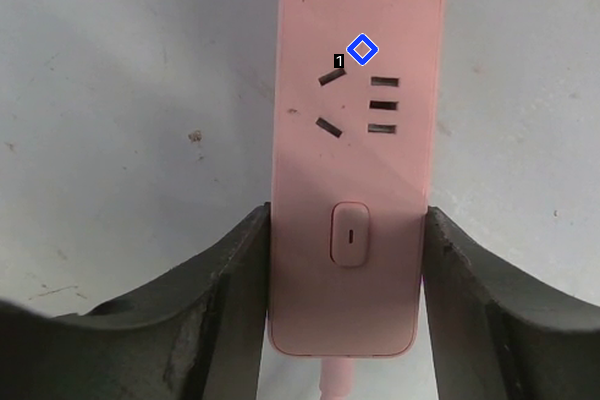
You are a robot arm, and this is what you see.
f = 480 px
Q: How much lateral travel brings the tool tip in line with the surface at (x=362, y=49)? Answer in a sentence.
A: I need to move sideways to line up with the surface at (x=362, y=49), and the move is 4 millimetres right.
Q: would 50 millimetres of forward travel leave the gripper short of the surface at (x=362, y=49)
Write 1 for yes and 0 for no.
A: 0
